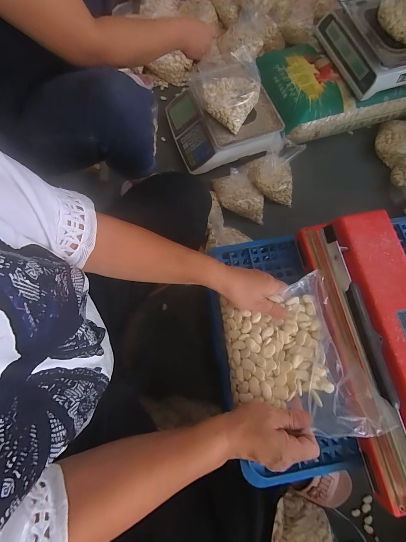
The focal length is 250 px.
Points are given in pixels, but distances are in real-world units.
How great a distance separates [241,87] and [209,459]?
904 mm

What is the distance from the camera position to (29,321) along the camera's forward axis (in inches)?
8.19

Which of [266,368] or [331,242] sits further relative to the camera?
[331,242]

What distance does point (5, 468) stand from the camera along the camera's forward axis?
0.20 metres

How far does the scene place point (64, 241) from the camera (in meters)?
0.30

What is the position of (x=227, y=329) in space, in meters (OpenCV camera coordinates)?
(0.039, 0.089, 0.401)

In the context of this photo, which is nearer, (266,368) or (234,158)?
(266,368)

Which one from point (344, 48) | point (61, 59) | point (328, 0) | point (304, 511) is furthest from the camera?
point (328, 0)

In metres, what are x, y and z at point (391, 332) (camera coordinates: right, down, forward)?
(0.288, 0.089, 0.381)

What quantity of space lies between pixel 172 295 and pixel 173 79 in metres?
0.87

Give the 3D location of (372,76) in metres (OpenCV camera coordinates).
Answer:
(0.513, -0.589, 0.689)

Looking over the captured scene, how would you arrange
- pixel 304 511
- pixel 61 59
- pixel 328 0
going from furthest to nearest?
pixel 328 0
pixel 304 511
pixel 61 59

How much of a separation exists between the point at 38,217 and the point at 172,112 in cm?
83.6

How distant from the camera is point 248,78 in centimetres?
72.8

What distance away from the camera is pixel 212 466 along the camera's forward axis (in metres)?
0.31

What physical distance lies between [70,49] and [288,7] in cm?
87.1

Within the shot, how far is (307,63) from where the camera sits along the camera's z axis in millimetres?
785

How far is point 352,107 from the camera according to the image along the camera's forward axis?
0.78 metres

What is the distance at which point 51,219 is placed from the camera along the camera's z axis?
0.27 metres

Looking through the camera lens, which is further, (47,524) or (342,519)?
(342,519)

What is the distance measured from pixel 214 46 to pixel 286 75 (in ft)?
1.00

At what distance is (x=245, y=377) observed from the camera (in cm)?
37.0

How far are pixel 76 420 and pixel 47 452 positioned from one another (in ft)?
0.14
